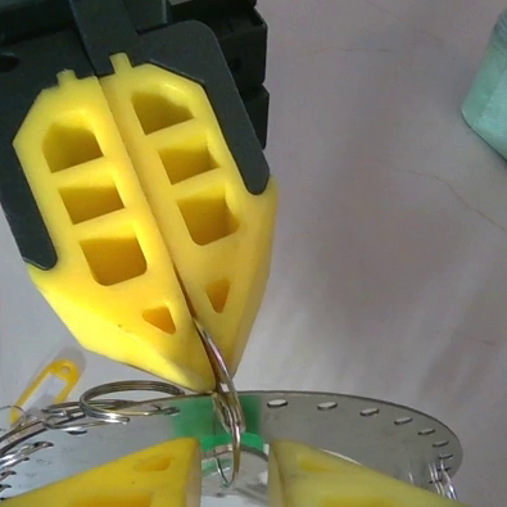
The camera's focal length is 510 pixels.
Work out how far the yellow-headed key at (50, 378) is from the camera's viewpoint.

Roughly 30.2 cm

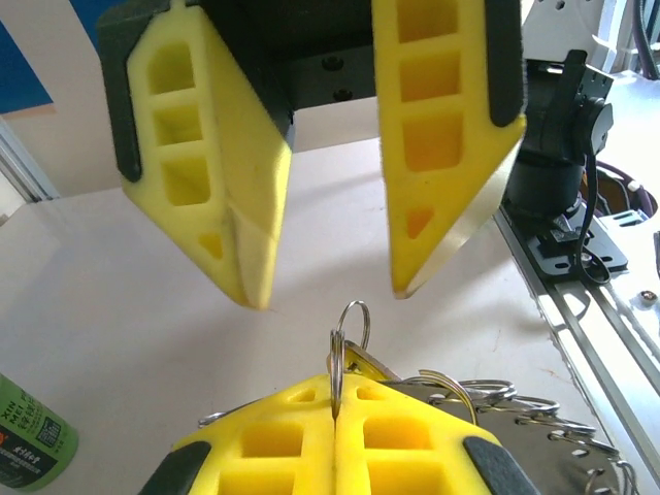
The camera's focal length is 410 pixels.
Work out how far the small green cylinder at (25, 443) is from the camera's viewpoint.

Roughly 27.2 cm

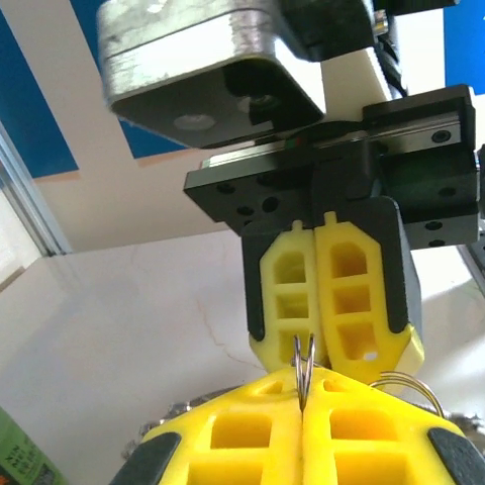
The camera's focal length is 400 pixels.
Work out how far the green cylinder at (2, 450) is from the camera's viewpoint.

Roughly 26.4 cm

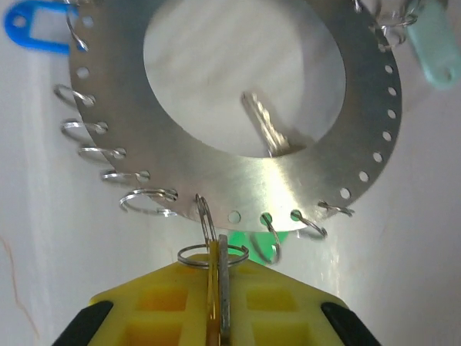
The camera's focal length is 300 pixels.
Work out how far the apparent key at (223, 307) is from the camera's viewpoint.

Roughly 6.1 cm

